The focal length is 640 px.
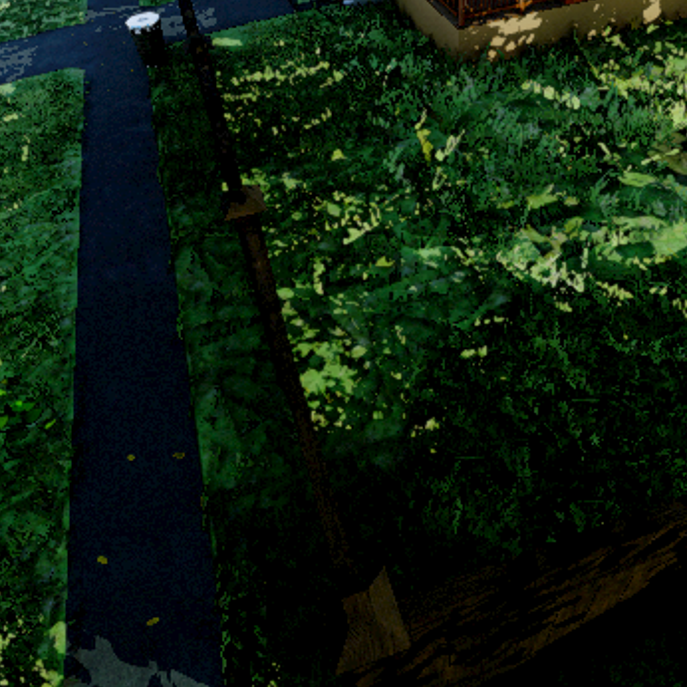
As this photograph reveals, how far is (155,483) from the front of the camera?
21.1 feet

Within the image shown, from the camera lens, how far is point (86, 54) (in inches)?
494

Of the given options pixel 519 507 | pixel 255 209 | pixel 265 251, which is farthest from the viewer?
pixel 519 507

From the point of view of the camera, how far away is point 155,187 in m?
9.39

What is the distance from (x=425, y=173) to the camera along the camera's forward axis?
873 cm

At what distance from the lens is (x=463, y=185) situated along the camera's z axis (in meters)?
8.57

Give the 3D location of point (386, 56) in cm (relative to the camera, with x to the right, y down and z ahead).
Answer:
(80, -534, 1100)

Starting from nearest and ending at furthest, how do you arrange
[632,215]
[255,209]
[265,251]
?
[255,209] < [265,251] < [632,215]

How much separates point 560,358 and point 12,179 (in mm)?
8676

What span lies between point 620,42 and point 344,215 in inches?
253

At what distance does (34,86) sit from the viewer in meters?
11.9

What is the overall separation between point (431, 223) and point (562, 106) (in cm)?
343

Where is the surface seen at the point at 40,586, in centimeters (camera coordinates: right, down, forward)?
(-264, 203, 598)

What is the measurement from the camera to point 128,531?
618 centimetres

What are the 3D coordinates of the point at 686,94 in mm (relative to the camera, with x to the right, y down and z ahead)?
(5315, -3895, 9360)

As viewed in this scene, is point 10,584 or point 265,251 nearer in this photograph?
point 265,251

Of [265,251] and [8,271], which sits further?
[8,271]

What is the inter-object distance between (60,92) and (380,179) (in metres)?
7.14

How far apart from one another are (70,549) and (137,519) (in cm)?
62

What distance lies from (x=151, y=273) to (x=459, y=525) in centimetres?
494

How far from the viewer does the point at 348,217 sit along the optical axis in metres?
8.30

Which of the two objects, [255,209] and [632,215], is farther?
[632,215]

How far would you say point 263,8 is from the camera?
13.0 metres
